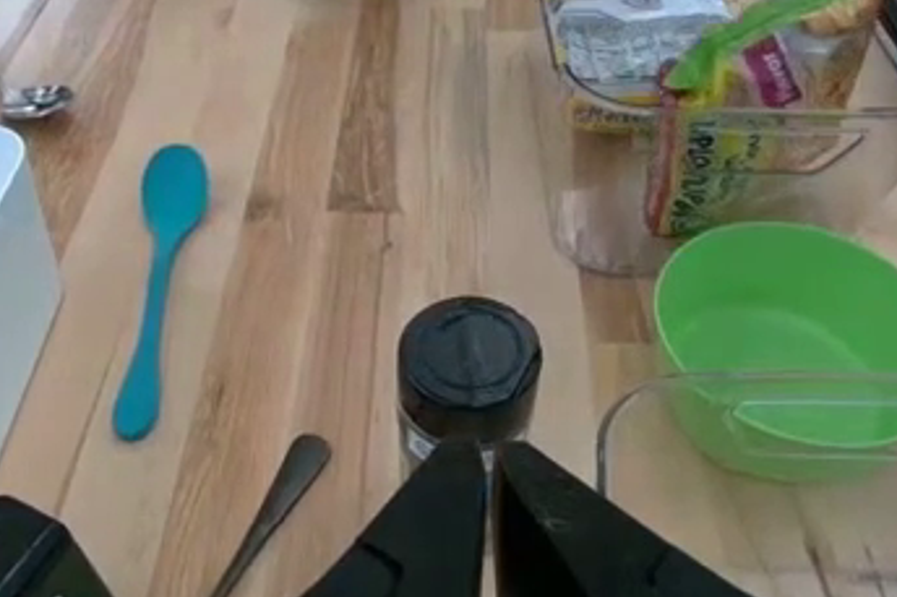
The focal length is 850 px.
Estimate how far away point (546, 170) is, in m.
0.478
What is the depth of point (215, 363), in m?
0.389
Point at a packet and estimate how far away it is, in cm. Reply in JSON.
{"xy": [778, 63], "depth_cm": 33.4}
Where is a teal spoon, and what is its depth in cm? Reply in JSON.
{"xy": [176, 173], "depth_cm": 45.5}
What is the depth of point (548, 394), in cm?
37.7
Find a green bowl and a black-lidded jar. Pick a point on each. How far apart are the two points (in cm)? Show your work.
Green bowl: pixel (778, 298), depth ≈ 39.6 cm
Black-lidded jar: pixel (470, 350), depth ≈ 25.8 cm
Offset in the image plane ≈ 15.7 cm
Depth offset = 39.6 - 25.8 = 13.8 cm
Distance = √(offset in the image plane² + depth offset²) = √(15.7² + 13.8²) = 20.9 cm
